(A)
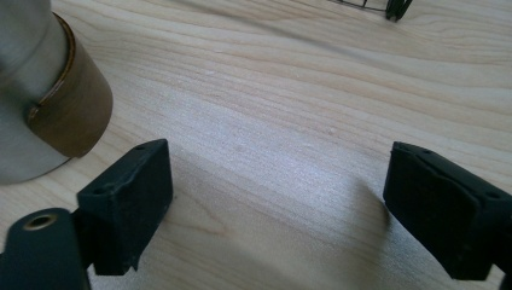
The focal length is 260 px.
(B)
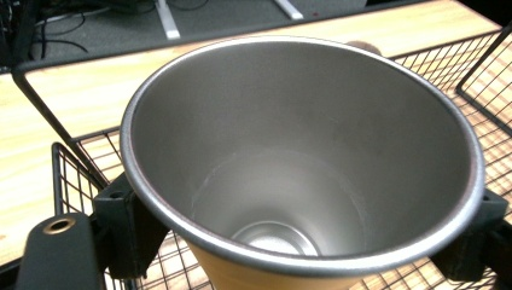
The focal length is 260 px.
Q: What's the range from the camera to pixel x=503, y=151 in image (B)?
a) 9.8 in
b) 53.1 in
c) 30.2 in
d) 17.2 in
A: a
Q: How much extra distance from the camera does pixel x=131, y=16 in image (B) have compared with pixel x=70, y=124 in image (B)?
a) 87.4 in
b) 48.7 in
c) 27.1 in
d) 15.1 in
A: b
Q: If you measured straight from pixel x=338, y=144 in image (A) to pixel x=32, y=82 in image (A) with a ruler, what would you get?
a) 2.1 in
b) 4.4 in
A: b
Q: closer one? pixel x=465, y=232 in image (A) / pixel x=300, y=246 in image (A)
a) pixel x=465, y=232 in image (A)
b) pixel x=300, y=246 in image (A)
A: a
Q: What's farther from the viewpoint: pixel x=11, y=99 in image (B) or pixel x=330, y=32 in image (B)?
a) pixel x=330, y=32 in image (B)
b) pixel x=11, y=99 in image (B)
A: a
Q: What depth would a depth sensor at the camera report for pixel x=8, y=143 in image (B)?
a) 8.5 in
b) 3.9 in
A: a
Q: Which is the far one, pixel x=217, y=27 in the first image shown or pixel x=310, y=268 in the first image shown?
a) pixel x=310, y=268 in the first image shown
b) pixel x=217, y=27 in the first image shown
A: b
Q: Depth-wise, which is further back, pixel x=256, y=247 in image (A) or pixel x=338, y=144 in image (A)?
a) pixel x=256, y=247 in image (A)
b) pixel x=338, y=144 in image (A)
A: b
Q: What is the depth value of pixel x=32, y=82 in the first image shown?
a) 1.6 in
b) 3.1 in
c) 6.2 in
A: b
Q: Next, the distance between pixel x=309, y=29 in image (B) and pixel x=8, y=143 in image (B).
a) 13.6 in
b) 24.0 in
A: a
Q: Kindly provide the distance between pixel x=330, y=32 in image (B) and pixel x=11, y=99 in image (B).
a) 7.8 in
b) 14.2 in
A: b
